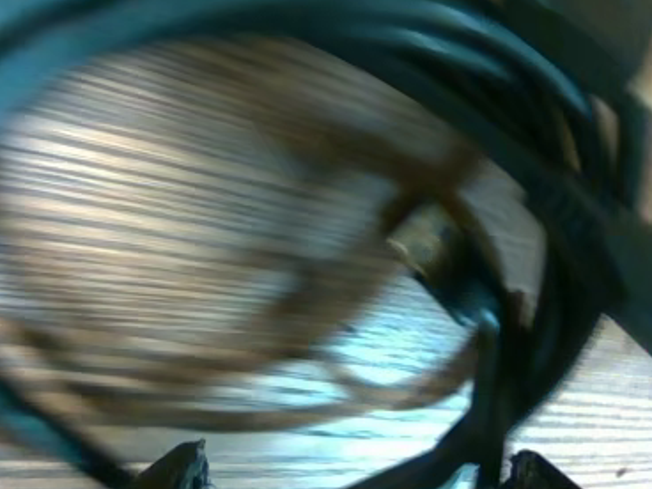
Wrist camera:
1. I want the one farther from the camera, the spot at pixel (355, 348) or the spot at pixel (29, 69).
The spot at pixel (355, 348).
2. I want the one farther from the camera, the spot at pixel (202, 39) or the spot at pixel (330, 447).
The spot at pixel (330, 447).
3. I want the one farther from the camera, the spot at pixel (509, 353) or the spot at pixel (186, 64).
The spot at pixel (509, 353).
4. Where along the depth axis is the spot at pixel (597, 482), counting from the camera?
22.1 cm.
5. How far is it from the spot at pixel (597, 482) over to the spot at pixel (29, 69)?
23.9 cm.
